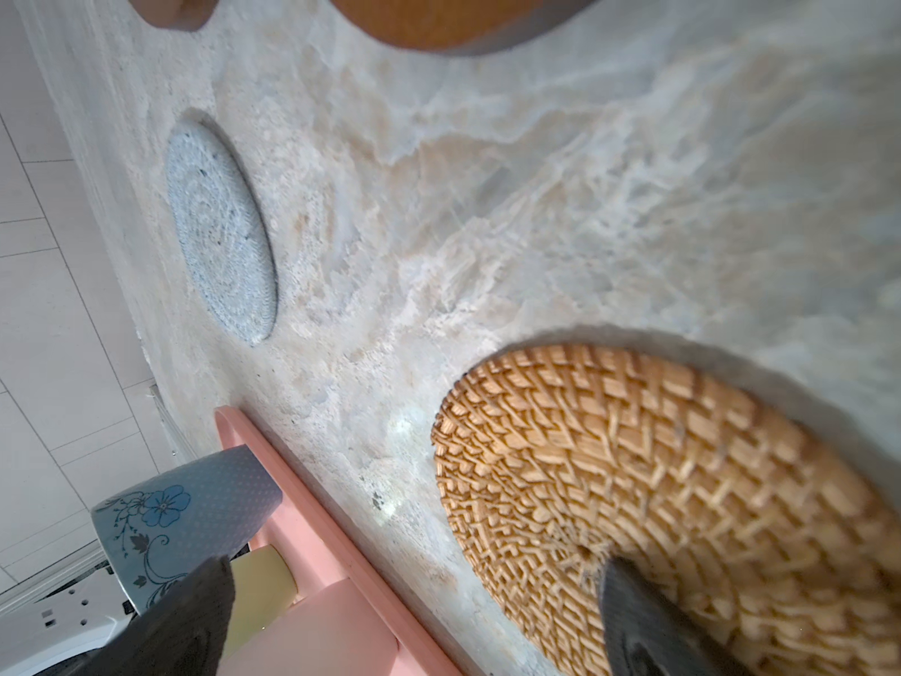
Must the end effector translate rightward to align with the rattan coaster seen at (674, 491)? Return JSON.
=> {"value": true}
